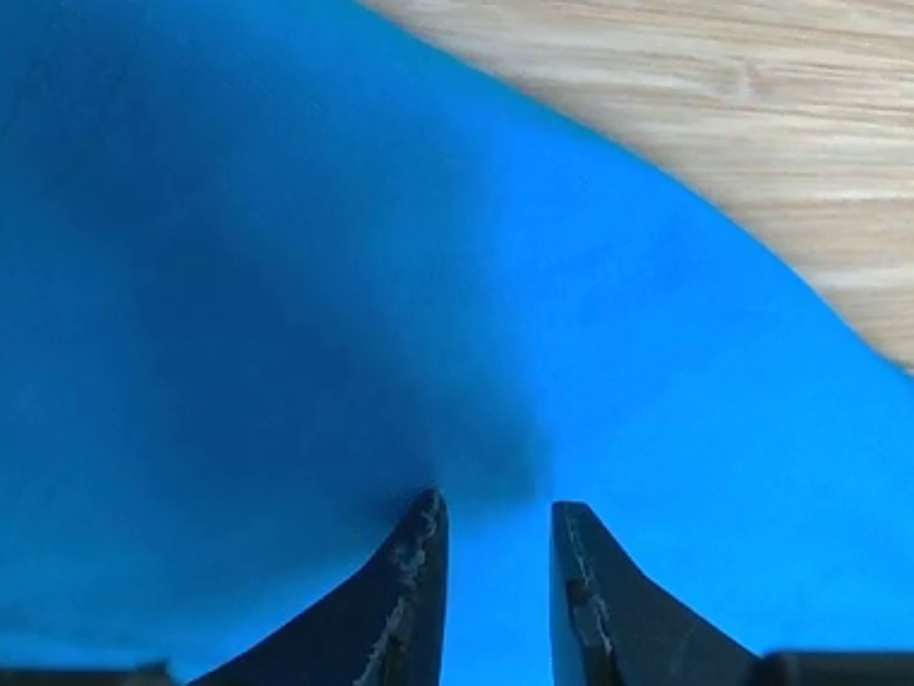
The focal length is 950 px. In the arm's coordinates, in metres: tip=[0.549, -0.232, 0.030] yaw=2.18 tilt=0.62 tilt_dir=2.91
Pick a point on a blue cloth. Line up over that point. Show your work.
Blue cloth: at (157, 265)
Spot straight below the gripper: (479, 486)
Error right in the picture ~ -0.043 m
Error up in the picture ~ 0.046 m
Picture right, in the arm's axes = (cos(yaw), sin(yaw)) = (cos(2.18), sin(2.18)) = (-0.572, 0.820)
Picture up, in the arm's axes = (-sin(yaw), cos(yaw)) = (-0.820, -0.572)
Move = error right * picture right + error up * picture up = -0.043 * (-0.572, 0.820) + 0.046 * (-0.820, -0.572) = (-0.013, -0.062) m
Goal = tip + move = (0.549, -0.232) + (-0.013, -0.062) = (0.536, -0.294) m
Distance to move = sqrt((-0.013)**2 + (-0.062)**2) = 0.063 m
Lined up already (within 0.02 m)? 0.063 >= 0.02, so no
